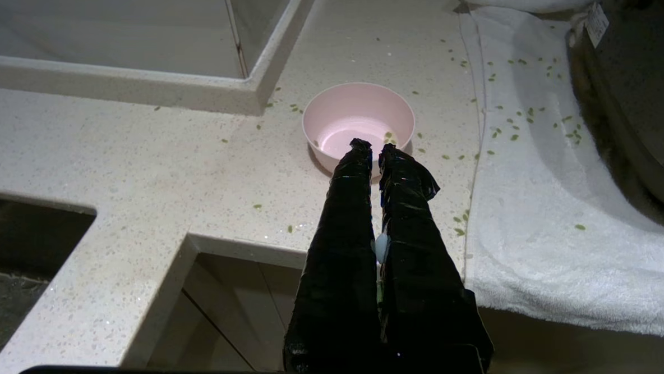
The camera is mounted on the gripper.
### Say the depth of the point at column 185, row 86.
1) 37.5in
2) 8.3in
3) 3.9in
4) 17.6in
4

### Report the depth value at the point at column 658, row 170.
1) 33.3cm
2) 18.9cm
1

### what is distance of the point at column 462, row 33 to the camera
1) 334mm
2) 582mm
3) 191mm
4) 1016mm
2

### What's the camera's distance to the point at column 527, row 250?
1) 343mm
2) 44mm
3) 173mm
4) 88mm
1

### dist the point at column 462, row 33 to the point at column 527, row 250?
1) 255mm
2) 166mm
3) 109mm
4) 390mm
4

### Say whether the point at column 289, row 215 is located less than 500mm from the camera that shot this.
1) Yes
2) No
1

